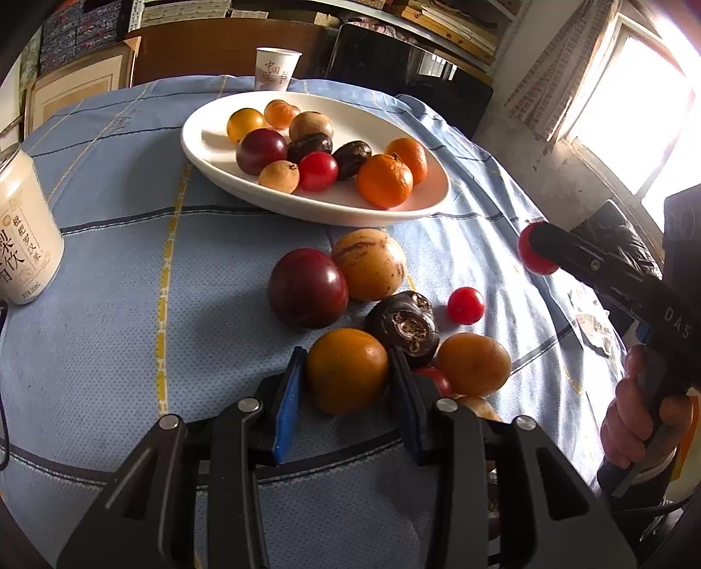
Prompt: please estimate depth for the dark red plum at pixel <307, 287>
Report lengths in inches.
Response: From the viewpoint of this photo, the dark red plum at pixel <307, 287> is 4.6 in away.

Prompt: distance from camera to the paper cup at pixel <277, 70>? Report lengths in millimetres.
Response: The paper cup at pixel <277, 70> lies at roughly 300 mm from the camera.

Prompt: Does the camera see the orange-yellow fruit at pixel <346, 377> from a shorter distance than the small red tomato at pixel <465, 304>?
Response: yes

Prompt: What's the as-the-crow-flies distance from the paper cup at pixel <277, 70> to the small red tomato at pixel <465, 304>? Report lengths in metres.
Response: The straight-line distance between the paper cup at pixel <277, 70> and the small red tomato at pixel <465, 304> is 0.411 m.

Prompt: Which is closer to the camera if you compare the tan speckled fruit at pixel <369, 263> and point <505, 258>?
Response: Checking the tan speckled fruit at pixel <369, 263> against point <505, 258>, the one with less depth is the tan speckled fruit at pixel <369, 263>.

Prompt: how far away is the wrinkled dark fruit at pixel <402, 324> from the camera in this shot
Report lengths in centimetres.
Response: Seen from the camera, the wrinkled dark fruit at pixel <402, 324> lies at a depth of 13.6 cm.

